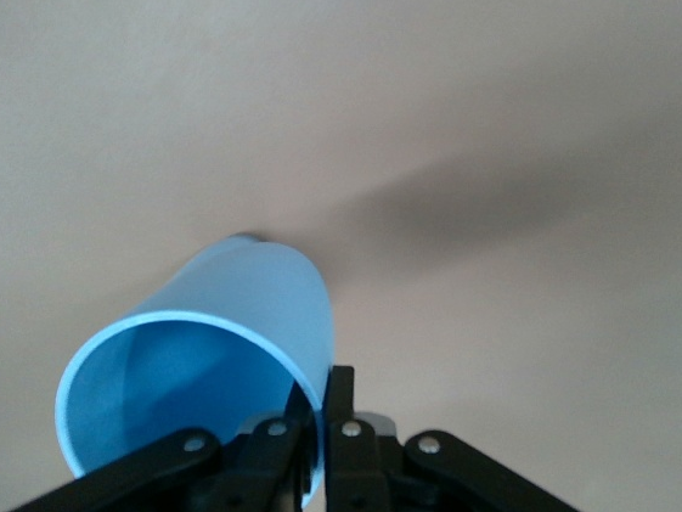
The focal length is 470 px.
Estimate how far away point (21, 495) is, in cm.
51.9
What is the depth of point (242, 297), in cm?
14.7
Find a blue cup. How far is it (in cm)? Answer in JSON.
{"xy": [212, 354], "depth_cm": 21.4}
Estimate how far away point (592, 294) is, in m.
0.419
